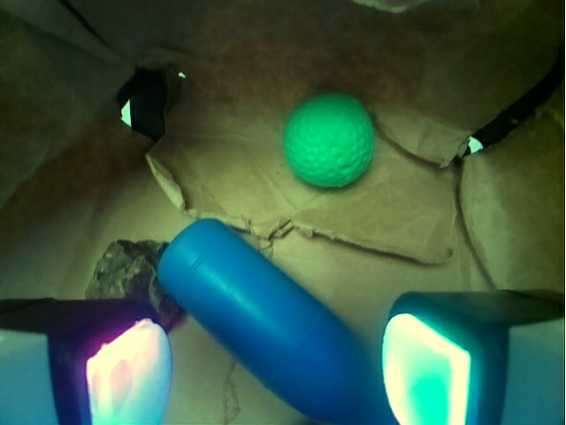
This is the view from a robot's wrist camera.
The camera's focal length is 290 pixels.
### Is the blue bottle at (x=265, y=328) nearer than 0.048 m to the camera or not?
No.

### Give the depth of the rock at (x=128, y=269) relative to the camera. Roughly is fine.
Relative to the camera, the rock at (x=128, y=269) sits at a depth of 0.10 m.

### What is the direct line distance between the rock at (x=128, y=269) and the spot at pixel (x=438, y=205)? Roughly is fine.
The distance of the rock at (x=128, y=269) from the spot at pixel (x=438, y=205) is about 0.13 m.

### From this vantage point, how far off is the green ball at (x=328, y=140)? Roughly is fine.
The depth of the green ball at (x=328, y=140) is 0.11 m.

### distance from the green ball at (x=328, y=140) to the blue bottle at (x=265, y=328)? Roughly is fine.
The real-world distance between the green ball at (x=328, y=140) and the blue bottle at (x=265, y=328) is approximately 0.07 m.

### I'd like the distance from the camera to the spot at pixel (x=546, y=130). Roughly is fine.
Relative to the camera, the spot at pixel (x=546, y=130) sits at a depth of 0.09 m.

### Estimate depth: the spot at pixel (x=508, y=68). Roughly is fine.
From where the picture was taken, the spot at pixel (x=508, y=68) is about 0.09 m away.

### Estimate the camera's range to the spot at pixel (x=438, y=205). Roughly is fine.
Measured from the camera, the spot at pixel (x=438, y=205) is 0.13 m away.

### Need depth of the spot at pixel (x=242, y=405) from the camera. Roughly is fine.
The camera is separated from the spot at pixel (x=242, y=405) by 0.11 m.

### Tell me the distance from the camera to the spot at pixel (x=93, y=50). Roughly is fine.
As far as I can tell, the spot at pixel (x=93, y=50) is 0.08 m from the camera.

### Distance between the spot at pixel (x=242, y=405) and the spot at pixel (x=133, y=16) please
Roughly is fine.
The spot at pixel (x=133, y=16) lies at a distance from the spot at pixel (x=242, y=405) of about 0.14 m.

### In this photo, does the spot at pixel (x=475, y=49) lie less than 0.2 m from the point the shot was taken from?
Yes.

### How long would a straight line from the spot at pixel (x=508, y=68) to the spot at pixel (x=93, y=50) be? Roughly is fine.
Measured in 3D, the distance from the spot at pixel (x=508, y=68) to the spot at pixel (x=93, y=50) is 0.13 m.

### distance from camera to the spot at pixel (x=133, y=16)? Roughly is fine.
The depth of the spot at pixel (x=133, y=16) is 0.08 m.

